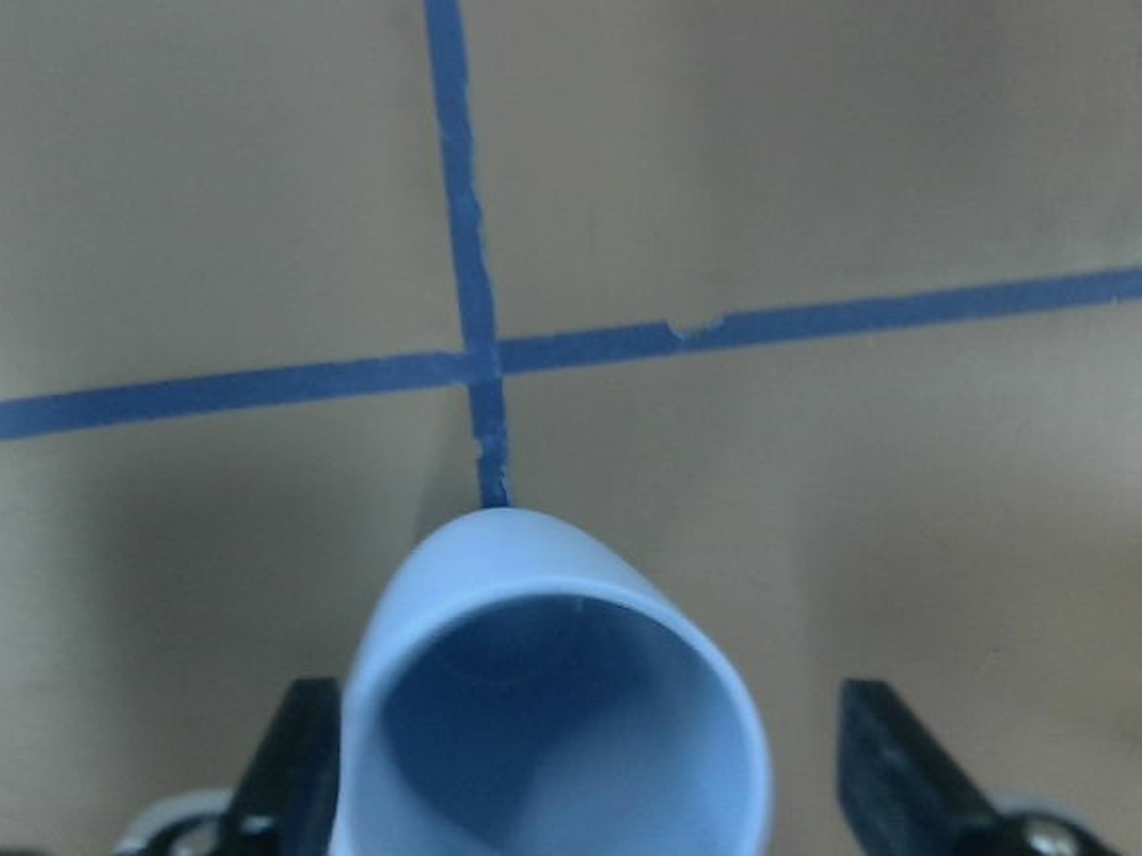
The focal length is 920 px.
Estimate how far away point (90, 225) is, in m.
0.240
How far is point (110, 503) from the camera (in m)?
0.248
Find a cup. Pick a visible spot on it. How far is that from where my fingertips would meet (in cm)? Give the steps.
Where the fingertips would meet: pixel (583, 713), depth ≈ 16.0 cm
Cup: pixel (539, 708), depth ≈ 25.5 cm
Forward = object depth − fingertip depth = 25.5 − 16.0 = 9.5 cm
Right of the fingertips ≈ -0.5 cm
Down from the fingertips ≈ 3.3 cm
Straight-line distance = √(forward² + right² + down²) = √(9.5² + (-0.5)² + 3.3²) = 10.1 cm
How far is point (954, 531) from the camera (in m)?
0.283
